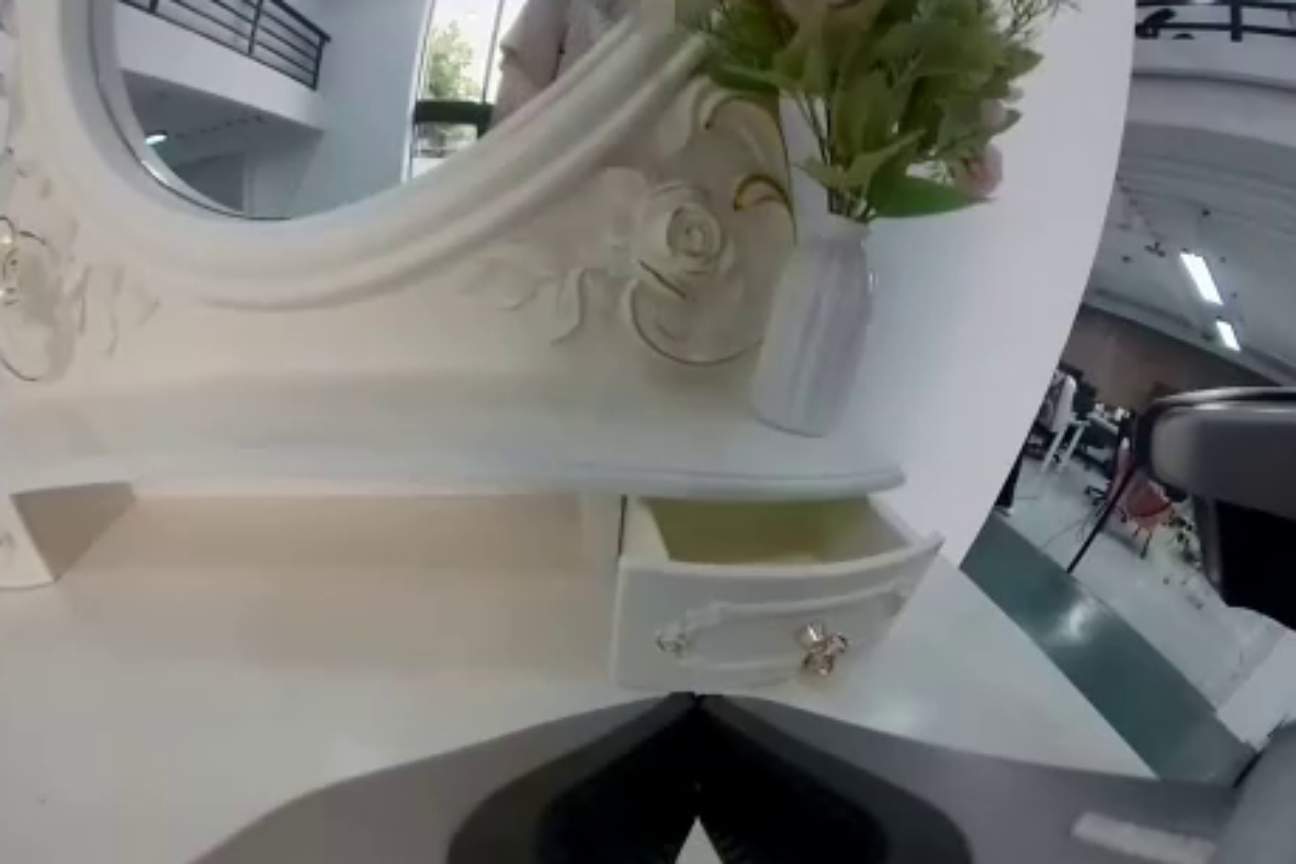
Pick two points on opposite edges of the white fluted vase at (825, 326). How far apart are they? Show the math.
Real span ≈ 5.4 cm
Opposite edges: (773, 313), (866, 338)
Apparent span = √((866 - 773)² + (338 - 313)²) = 96 px
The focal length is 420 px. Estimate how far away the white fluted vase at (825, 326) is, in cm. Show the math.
Distance = focal length · real span / apparent span = 420 · 5.4 / 96 = 23.6 cm
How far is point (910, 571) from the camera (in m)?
0.205
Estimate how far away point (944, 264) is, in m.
0.365
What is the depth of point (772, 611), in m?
0.175
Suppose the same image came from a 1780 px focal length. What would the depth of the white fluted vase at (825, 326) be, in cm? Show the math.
Distance = focal length · real span / apparent span = 1780 · 5.4 / 96 = 100.1 cm
